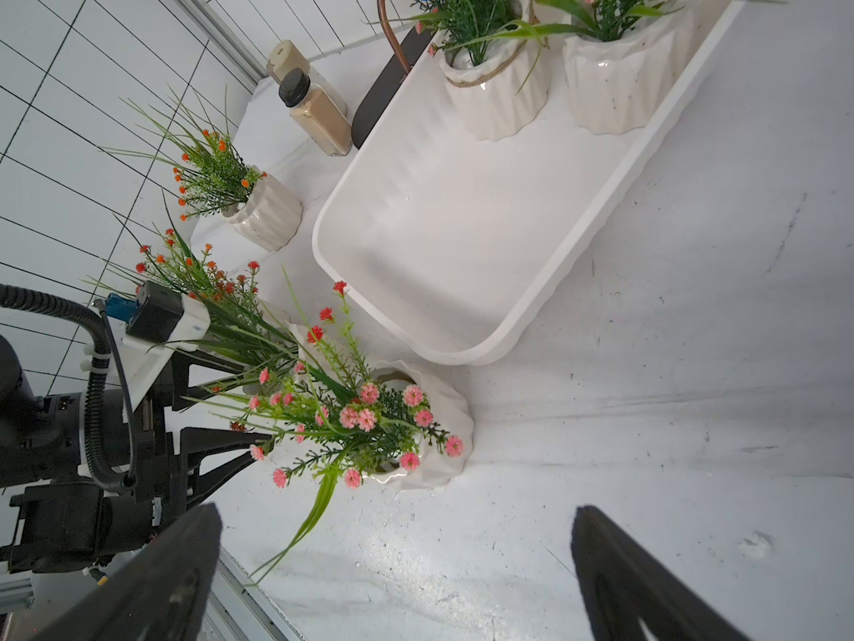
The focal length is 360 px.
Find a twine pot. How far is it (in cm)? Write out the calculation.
Pixel: (499, 108)
Edge pixels: (451, 101), (550, 75)
Span in pixels = √((550 - 451)² + (101 - 75)²) = 102 px
Physical span ≈ 9.5 cm
Distance from the camera = focal length × physical span / span in pixels = 360 × 9.5 / 102 = 33.5 cm
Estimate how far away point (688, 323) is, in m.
0.250
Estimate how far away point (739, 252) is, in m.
0.247
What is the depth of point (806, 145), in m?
0.246
